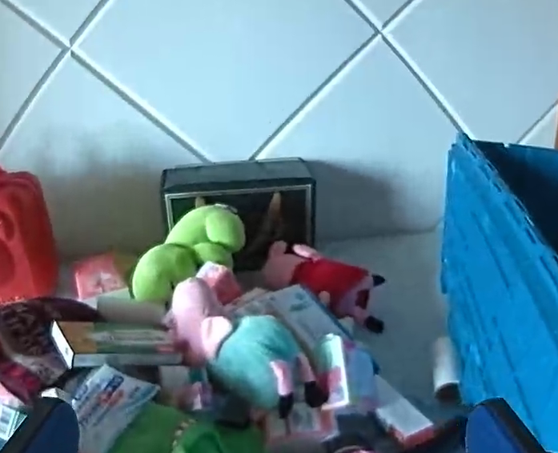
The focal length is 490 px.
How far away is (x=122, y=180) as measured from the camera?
0.948 meters

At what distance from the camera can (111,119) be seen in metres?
0.895

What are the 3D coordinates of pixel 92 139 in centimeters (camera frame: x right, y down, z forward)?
(-36.2, -17.3, 90.6)

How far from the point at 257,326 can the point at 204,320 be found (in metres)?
0.067

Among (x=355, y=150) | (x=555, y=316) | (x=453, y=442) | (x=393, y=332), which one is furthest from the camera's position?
(x=355, y=150)

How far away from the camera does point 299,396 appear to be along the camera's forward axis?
0.533 metres

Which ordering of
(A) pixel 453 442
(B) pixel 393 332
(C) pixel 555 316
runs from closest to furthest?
(C) pixel 555 316 < (A) pixel 453 442 < (B) pixel 393 332

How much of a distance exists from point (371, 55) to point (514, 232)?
59.8 centimetres

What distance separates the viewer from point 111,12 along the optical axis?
81.1 centimetres

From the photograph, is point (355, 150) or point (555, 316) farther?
point (355, 150)

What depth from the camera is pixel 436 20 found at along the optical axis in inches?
35.50

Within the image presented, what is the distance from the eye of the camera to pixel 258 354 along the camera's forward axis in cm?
52.4

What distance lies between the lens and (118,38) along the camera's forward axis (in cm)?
83.3

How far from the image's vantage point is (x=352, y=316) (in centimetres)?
77.2

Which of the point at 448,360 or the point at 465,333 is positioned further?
the point at 448,360

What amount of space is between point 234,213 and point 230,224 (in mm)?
32

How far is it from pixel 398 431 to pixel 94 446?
332 mm

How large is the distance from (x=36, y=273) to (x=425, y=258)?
0.743m

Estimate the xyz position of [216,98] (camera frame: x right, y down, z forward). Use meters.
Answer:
(-0.118, -0.243, 0.913)

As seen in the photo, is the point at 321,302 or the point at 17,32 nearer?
the point at 321,302

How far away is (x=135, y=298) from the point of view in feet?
2.269

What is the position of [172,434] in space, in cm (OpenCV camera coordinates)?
(-10.8, 20.8, 45.8)

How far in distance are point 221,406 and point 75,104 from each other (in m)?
0.641
